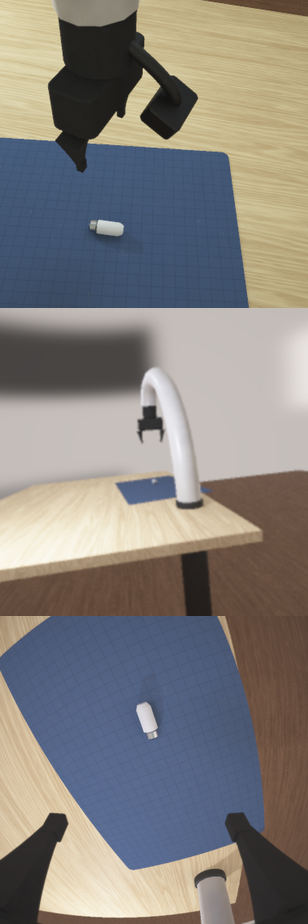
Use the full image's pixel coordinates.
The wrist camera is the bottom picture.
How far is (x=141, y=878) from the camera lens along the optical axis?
494 millimetres

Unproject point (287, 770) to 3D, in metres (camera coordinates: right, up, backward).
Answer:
(1.072, -0.008, -1.380)

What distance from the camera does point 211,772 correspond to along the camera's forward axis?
1.110 ft

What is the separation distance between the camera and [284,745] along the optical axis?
4.198 ft

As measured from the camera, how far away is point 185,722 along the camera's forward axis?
29.8 centimetres

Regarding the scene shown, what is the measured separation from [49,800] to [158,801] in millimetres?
220

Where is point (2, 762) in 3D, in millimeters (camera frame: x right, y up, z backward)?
(-306, 15, -328)

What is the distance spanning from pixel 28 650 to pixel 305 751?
1771 mm

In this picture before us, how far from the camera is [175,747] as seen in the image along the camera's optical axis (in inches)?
12.47

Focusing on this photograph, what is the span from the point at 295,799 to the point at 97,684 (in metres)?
1.904

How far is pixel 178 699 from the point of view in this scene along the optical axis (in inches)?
11.07

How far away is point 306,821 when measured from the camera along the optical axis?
65.38 inches

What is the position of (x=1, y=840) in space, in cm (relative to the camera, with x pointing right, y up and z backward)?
(-44.6, -21.2, -44.8)

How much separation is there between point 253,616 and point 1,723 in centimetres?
137.5

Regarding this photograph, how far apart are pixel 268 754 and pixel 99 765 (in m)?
1.359

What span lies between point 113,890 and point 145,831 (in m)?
0.295

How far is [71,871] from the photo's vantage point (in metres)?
0.492

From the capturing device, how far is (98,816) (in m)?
0.384
